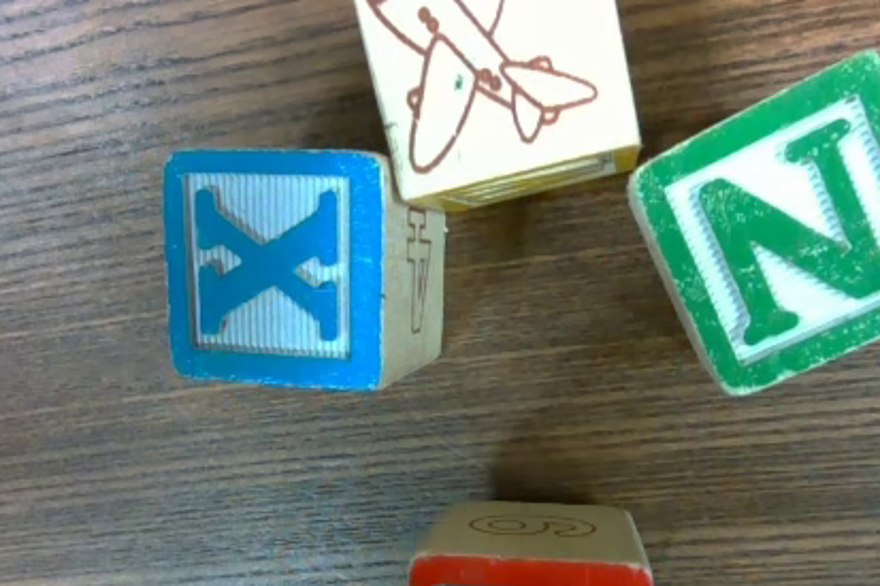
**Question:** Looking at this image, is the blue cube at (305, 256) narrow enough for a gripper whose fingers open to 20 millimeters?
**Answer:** Nope.

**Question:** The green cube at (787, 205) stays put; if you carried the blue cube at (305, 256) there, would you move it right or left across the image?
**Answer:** right

